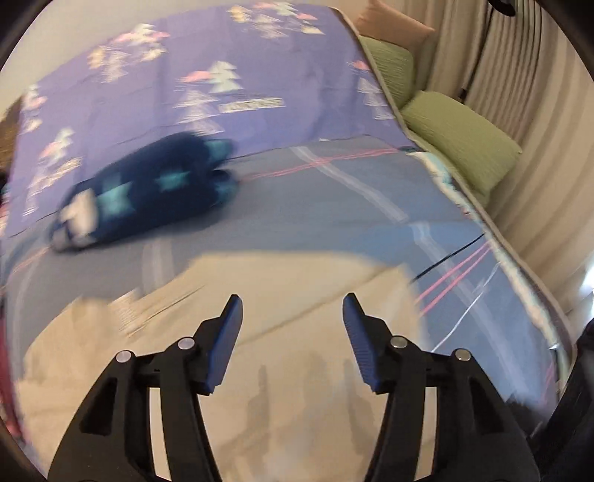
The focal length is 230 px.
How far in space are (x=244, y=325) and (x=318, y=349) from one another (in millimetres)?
62

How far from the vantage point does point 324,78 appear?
625mm

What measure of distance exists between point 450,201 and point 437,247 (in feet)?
0.701

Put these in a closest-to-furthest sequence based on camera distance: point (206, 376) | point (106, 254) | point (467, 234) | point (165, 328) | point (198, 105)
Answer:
point (206, 376) → point (165, 328) → point (106, 254) → point (467, 234) → point (198, 105)

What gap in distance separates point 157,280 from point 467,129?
1.041 m

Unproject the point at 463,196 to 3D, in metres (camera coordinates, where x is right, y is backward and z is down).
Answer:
(0.490, -0.523, -0.132)

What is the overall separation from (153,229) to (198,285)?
0.128 metres

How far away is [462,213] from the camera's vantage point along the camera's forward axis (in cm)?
38.9

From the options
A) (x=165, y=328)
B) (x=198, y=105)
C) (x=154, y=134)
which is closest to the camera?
(x=165, y=328)

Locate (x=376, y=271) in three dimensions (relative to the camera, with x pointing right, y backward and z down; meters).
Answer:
(0.079, -0.210, 0.029)

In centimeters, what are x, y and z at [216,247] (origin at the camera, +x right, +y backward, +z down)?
(-8.4, -23.5, 0.6)

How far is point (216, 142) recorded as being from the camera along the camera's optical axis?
1.003ft

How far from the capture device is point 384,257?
0.239 metres

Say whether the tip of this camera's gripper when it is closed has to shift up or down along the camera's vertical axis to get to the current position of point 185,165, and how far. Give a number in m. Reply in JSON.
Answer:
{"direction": "up", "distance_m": 0.122}

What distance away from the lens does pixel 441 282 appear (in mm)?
228

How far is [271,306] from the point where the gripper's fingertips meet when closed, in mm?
62

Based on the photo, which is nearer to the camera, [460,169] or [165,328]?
[165,328]

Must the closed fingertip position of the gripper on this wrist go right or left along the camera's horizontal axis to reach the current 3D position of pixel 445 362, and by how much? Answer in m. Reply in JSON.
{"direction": "right", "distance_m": 0.057}

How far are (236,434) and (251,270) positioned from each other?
14.6 centimetres

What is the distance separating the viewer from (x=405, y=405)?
1.78 inches

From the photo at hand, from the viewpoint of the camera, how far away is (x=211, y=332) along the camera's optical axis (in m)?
0.082

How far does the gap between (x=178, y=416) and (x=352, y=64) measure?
985mm

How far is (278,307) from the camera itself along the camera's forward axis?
0.186 meters

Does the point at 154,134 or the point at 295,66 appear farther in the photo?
the point at 295,66

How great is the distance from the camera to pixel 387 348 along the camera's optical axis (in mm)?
72

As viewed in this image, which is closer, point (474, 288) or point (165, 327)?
point (165, 327)

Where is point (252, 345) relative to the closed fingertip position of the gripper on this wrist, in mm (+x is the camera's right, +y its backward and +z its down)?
(-33, -34, 47)
